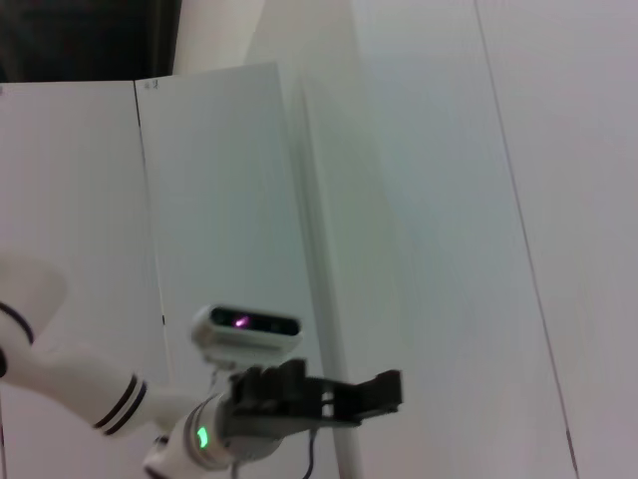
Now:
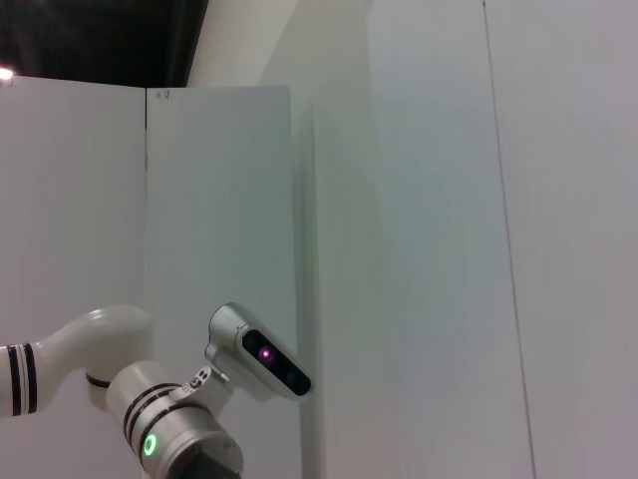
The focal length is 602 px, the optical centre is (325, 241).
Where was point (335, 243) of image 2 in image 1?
[340, 212]
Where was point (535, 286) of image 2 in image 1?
[545, 223]
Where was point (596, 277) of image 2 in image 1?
[604, 205]
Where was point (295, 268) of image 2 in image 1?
[304, 243]
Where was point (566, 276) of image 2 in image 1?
[575, 208]
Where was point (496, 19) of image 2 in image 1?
out of view
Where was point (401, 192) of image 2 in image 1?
[400, 150]
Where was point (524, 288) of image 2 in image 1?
[534, 227]
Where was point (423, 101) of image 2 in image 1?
[412, 56]
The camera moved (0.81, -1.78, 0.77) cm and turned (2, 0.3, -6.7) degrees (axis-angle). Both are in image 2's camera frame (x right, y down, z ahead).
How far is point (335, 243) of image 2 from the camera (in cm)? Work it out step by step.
Match in image 1: (340, 212)
Lens distortion: small
Corrected for the turn = (340, 212) rotated by (-2, -0.3, 6.7) degrees = (339, 235)
Shift in y = 235 - 243 = -8 px, too small to triangulate
Depth ≈ 117.1 cm
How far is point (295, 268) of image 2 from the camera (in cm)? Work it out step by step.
Match in image 1: (304, 243)
Lens distortion: small
Corrected for the turn = (304, 243) rotated by (-2, -0.3, 6.7) degrees = (300, 261)
Shift in y = 261 - 268 = -7 px, too small to triangulate
Depth ≈ 132.5 cm
